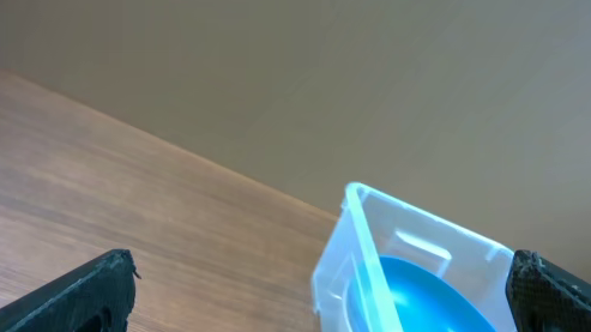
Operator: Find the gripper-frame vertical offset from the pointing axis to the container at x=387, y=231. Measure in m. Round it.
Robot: Shift 0.26 m down.
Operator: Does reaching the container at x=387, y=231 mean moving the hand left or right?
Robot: Right, judging by the image.
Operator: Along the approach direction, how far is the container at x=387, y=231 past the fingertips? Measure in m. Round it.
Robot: Estimated 0.32 m.
